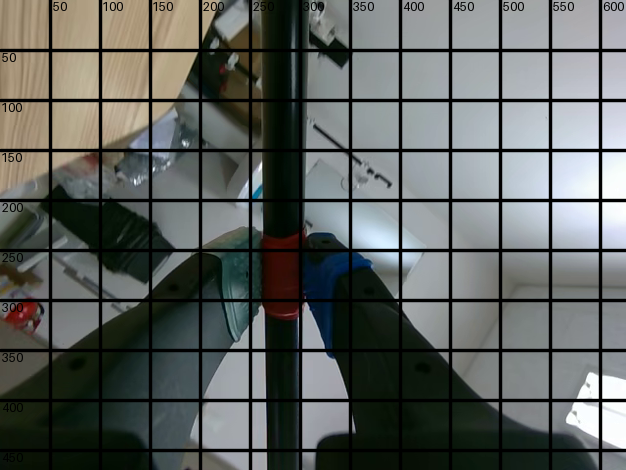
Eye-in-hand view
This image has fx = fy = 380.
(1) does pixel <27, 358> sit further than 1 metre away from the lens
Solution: Yes.
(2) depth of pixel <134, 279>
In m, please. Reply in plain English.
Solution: 2.24 metres or so.
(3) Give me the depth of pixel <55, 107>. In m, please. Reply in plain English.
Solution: Estimated at 0.29 metres.
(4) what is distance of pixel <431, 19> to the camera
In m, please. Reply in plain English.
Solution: Its depth is about 1.40 metres.
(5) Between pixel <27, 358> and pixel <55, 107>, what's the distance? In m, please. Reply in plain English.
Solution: Looks like 2.66 metres.
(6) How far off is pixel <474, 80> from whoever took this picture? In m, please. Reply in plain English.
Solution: Somewhere near 1.51 metres.
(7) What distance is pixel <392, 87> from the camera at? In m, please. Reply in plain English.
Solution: I'd say 1.84 metres.
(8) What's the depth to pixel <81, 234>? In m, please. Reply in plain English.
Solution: That's 1.92 metres.
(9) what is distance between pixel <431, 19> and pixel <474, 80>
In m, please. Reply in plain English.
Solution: It's about 0.29 metres.
